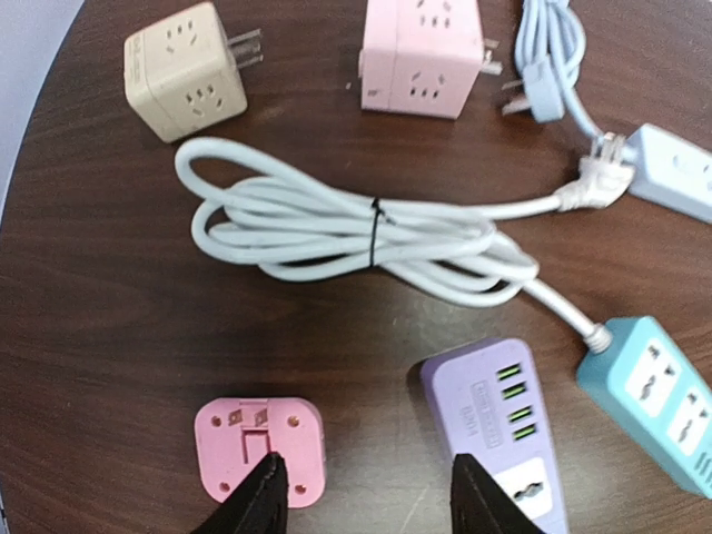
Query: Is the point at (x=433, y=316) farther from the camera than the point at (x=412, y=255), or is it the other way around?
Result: The point at (x=433, y=316).
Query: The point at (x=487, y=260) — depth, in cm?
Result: ~16.7 centimeters.
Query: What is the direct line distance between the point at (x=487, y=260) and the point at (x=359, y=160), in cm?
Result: ~9.3 centimeters.
